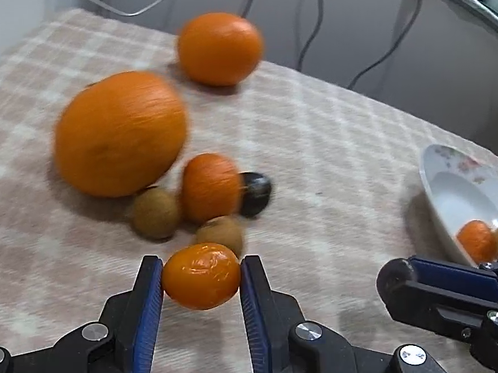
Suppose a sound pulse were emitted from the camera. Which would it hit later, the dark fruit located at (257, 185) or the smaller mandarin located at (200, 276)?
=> the dark fruit
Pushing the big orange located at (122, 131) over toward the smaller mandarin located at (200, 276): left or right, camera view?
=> right
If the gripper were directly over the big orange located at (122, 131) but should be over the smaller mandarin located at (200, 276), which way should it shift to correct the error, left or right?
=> right
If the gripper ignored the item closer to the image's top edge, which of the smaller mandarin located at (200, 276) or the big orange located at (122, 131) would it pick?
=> the smaller mandarin
